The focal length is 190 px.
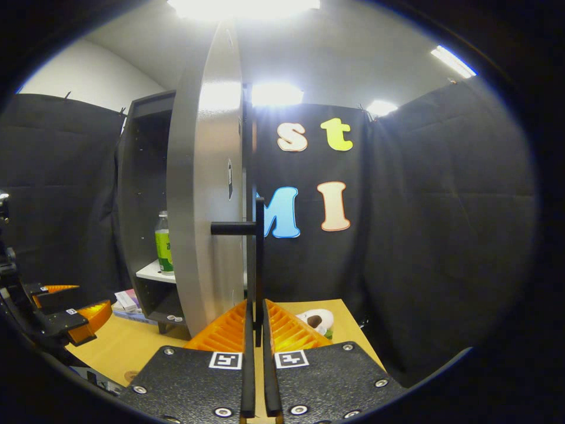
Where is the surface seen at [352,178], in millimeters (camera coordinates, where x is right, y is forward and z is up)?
(438, 1090, 230)

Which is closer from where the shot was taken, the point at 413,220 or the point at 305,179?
the point at 413,220

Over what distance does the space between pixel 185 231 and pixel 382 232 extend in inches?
42.07

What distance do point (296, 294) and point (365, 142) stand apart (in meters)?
1.18

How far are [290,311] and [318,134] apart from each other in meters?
1.17

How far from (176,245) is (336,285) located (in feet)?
3.55

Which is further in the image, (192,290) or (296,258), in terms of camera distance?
(296,258)

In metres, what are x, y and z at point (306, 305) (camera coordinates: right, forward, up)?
(0.128, 0.765, -0.484)

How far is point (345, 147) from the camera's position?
1.14m

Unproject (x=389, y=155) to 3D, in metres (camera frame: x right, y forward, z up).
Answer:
(0.647, 0.944, 0.377)

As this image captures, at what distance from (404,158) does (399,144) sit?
0.357 feet

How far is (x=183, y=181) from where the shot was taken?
0.08 metres

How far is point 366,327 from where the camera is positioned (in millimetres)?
870

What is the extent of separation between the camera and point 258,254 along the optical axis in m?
0.11

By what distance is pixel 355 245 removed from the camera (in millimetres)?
1026

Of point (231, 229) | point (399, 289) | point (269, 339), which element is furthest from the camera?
point (399, 289)

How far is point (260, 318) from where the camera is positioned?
0.351ft

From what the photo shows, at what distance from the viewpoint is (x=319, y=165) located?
109.5 cm

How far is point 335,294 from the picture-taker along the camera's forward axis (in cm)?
98.2

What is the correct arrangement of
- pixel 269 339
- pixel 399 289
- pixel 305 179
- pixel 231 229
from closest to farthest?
pixel 269 339 → pixel 231 229 → pixel 399 289 → pixel 305 179

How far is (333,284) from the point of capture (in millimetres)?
986

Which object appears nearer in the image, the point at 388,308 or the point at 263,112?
the point at 388,308

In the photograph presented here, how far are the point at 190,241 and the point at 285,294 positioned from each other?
994mm
